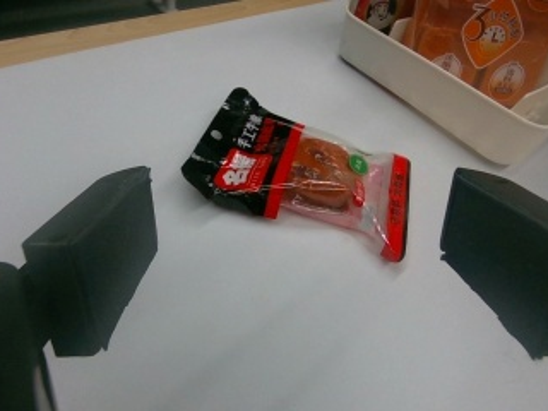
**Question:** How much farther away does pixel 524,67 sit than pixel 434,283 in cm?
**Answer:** about 11.2 centimeters

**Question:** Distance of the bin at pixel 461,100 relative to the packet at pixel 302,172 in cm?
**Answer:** about 16.9 centimeters

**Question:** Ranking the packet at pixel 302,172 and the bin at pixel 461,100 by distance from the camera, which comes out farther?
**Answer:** the bin

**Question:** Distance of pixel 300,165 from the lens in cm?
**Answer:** about 25.6 centimeters

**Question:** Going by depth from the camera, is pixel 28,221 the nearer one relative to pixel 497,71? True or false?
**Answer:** true

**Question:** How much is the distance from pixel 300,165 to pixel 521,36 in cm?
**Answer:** about 25.5 centimeters

